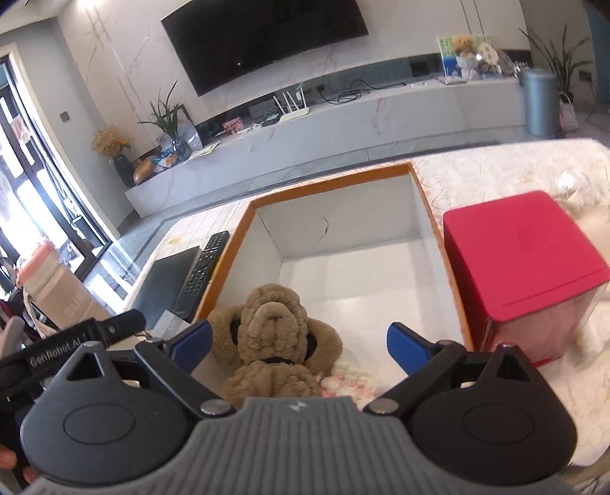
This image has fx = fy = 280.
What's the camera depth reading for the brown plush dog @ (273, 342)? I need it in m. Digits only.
0.20
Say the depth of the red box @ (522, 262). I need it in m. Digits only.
0.15
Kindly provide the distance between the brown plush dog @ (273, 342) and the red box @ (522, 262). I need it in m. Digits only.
0.18
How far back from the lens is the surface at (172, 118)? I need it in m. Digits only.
1.73
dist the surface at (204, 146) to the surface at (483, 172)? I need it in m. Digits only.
1.98
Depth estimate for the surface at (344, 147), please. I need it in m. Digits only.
1.62
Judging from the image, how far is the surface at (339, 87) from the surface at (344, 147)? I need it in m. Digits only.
0.42
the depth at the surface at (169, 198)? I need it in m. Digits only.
2.07
